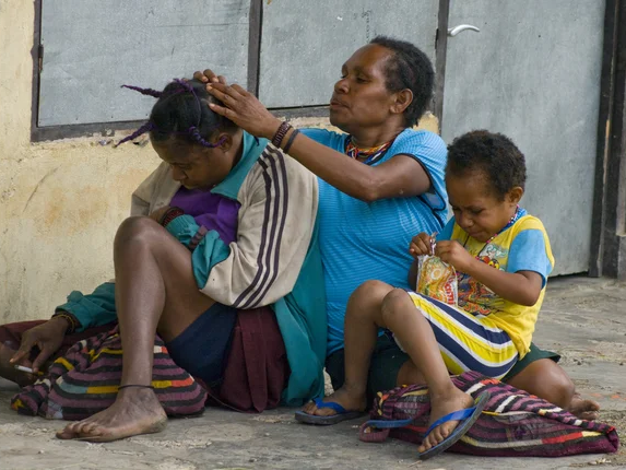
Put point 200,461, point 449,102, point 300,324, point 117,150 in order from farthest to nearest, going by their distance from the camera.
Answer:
point 449,102
point 117,150
point 300,324
point 200,461

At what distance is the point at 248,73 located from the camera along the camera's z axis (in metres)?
10.7

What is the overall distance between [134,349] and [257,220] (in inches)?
29.2

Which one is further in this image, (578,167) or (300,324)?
(578,167)

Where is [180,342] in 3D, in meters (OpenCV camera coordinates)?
(-0.43, 0.35, 7.70)

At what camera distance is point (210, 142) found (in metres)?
7.61

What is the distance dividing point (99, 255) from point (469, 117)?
3817mm

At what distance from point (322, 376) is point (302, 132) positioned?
0.85 m

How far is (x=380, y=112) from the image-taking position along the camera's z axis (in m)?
8.11

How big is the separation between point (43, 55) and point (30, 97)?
174mm

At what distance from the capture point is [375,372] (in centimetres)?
785

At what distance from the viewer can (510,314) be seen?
759 cm

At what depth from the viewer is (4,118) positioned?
8874 millimetres

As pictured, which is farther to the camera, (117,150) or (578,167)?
(578,167)

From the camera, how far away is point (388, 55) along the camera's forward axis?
8227 millimetres

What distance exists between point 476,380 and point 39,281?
8.38 feet

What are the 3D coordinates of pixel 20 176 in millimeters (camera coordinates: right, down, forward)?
(-1116, -223, 9023)

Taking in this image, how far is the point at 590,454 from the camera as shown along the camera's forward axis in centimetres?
716

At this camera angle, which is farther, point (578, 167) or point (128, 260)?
point (578, 167)

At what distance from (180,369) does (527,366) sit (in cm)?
115

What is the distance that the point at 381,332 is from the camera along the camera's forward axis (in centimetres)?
811

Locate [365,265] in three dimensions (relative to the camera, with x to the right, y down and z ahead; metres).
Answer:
(0.18, 0.10, 8.09)

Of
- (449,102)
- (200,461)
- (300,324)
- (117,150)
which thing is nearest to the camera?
(200,461)
